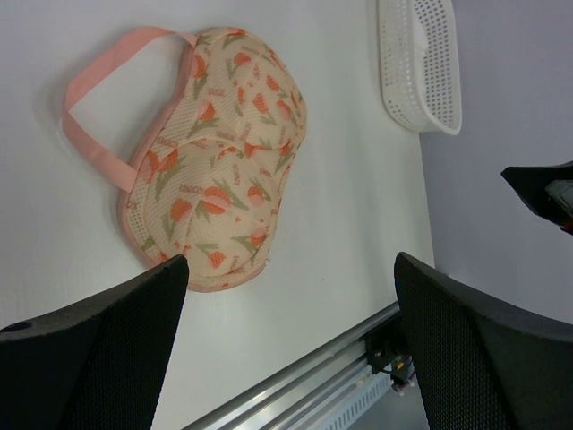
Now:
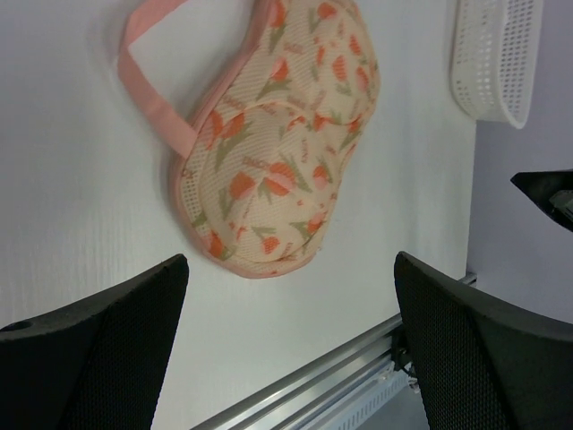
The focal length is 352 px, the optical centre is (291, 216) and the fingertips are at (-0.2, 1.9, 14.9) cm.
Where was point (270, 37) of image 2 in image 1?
[194, 86]
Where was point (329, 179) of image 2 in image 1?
[267, 197]
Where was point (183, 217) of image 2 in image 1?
[133, 242]
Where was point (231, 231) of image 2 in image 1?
[177, 250]
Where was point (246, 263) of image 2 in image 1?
[197, 278]
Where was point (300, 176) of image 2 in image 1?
[234, 196]
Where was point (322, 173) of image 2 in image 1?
[257, 192]
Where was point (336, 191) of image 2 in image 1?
[276, 207]
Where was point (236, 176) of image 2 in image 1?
[175, 202]
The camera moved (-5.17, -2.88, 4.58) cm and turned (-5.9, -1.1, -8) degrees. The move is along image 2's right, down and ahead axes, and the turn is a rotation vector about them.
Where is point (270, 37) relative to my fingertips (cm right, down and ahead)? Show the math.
Match in image 1: (194, 86)
Lens distortion: small
Without the rotation = (194, 86) rotated by (5.9, 1.1, 8) degrees = (219, 31)
Parallax in x = 219 - 270 = -51 px
Pixels from centre = 219 - 291 = -72 px
Depth = (focal length * move right - pixels from centre * move ahead) / parallax = (352 * (-5.17) - (-72) * 4.58) / (-51) = (-1819.84 - (-329.76)) / (-51) = -1490.08 / (-51) = 29.2 cm
Right of the camera: about -1.7 cm
Down from the camera: about -15.0 cm
From the fingertips = (right, down, depth) - fingertips = (-1.7, -15.0, 29.2) - (-0.2, 1.9, 14.9) = (-1.5, -16.9, 14.3) cm
Would closing now pinch that exact spot? no
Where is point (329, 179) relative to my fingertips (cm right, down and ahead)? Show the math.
Match in image 1: (267, 197)
Lens distortion: small
Without the rotation = (267, 197) rotated by (5.9, 1.1, 8) degrees = (279, 158)
Parallax in x = 279 - 329 = -50 px
Pixels from centre = 279 - 291 = -12 px
Depth = (focal length * move right - pixels from centre * move ahead) / parallax = (352 * (-5.17) - (-12) * 4.58) / (-50) = (-1819.84 - (-54.96)) / (-50) = -1764.88 / (-50) = 35.3 cm
Right of the camera = (x - centre x) * depth / focal length = (329 - 291) * 35.3 / 352 = 3.8 cm
Down from the camera = (y - centre y) * depth / focal length = (179 - 216) * 35.3 / 352 = -3.7 cm
From the fingertips = (right, down, depth) - fingertips = (3.8, -3.7, 35.3) - (-0.2, 1.9, 14.9) = (4.0, -5.6, 20.4) cm
Would closing now pinch that exact spot? no
